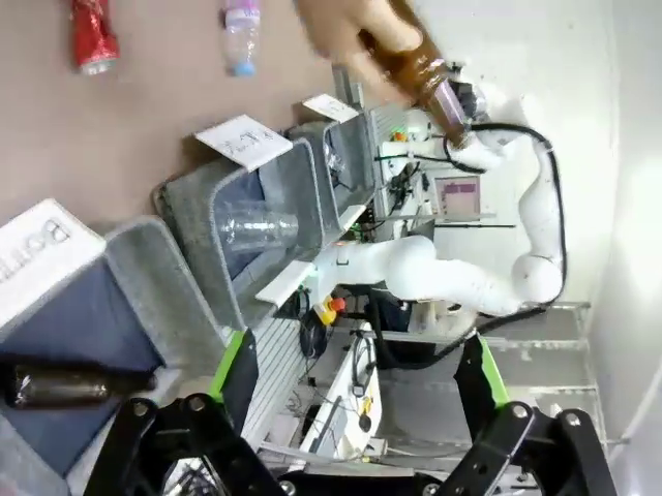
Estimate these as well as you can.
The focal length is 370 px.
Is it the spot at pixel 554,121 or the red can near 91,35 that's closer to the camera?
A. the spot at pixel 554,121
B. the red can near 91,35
B
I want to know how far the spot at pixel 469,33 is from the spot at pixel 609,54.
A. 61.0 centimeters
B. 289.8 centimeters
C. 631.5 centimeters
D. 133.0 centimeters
D
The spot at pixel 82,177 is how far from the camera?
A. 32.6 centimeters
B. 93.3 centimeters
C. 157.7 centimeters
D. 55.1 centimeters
A
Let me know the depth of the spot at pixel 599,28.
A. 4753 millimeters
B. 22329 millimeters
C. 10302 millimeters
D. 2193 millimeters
D
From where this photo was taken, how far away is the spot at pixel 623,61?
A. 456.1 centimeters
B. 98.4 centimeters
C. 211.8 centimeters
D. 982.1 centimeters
C
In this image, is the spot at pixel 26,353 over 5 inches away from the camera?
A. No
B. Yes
B
